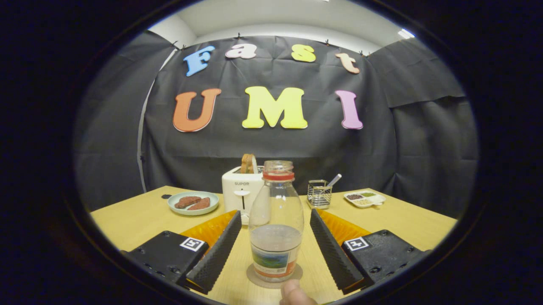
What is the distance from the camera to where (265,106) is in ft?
2.272

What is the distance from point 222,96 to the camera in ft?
2.228

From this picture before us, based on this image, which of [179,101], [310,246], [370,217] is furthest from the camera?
[179,101]

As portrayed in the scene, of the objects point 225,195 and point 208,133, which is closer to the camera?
point 225,195

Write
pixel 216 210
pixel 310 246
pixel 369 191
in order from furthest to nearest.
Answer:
pixel 369 191 > pixel 216 210 > pixel 310 246

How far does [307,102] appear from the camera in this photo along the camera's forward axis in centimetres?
71.3

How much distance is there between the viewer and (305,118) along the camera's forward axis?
70.4 cm

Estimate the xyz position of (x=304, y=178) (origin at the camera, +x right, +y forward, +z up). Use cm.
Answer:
(14.4, 68.4, -12.4)

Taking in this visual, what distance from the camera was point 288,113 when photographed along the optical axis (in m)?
0.698

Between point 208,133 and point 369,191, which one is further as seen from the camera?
point 208,133

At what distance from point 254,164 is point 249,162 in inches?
1.01

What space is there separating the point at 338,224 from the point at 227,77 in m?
0.938

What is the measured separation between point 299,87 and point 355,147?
20.39 inches

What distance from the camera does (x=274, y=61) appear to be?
2.364ft

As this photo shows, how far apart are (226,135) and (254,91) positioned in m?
0.327

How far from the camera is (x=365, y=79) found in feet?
2.413

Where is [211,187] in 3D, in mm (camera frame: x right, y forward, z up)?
(-331, 653, -180)

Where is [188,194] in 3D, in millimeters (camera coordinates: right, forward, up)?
(-357, 474, -175)

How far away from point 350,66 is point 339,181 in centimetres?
101.7

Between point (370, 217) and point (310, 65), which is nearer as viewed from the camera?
point (370, 217)

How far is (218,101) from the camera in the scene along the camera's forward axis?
2.218 feet

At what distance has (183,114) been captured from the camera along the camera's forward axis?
0.655 metres

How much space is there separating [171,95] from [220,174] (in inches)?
28.68
